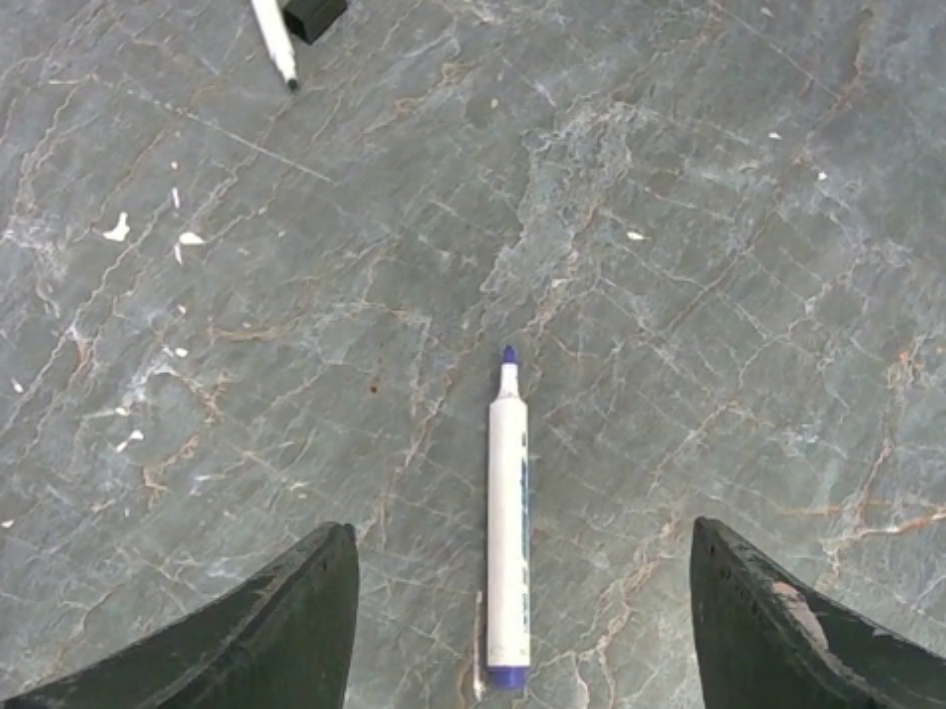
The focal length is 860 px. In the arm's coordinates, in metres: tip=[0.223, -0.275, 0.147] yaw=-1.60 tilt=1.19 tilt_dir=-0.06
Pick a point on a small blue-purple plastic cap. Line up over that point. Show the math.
Small blue-purple plastic cap: at (504, 676)
Spot straight below the gripper: (497, 615)
Offset right in the image ≈ 0.003 m
Offset up in the image ≈ -0.018 m
Image right, in the arm's axes = (cos(yaw), sin(yaw)) = (cos(-1.60), sin(-1.60)) = (-0.029, -1.000)
Image up, in the arm's axes = (-sin(yaw), cos(yaw)) = (1.000, -0.029)
Move = offset right × image right + offset up × image up = 0.003 × (-0.029, -1.000) + (-0.018) × (1.000, -0.029) = (-0.018, -0.002) m
New position = tip + move = (0.223, -0.275) + (-0.018, -0.002) = (0.205, -0.277) m
Length of the move = √((-0.018)² + (-0.002)²) = 0.018 m
Lined up before moving (within 0.02 m)? 0.018 < 0.02, so yes
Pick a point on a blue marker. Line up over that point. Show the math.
Blue marker: at (510, 496)
Spot straight below the gripper: (497, 615)
Offset right in the image ≈ 0.004 m
Offset up in the image ≈ 0.038 m
Image right, in the arm's axes = (cos(yaw), sin(yaw)) = (cos(-1.60), sin(-1.60)) = (-0.029, -1.000)
Image up, in the arm's axes = (-sin(yaw), cos(yaw)) = (1.000, -0.029)
Move = offset right × image right + offset up × image up = 0.004 × (-0.029, -1.000) + 0.038 × (1.000, -0.029) = (0.038, -0.005) m
New position = tip + move = (0.223, -0.275) + (0.038, -0.005) = (0.261, -0.280) m
Length of the move = √(0.038² + (-0.005)²) = 0.038 m
Lined up before moving (within 0.02 m)? 0.038 ≥ 0.02, so no
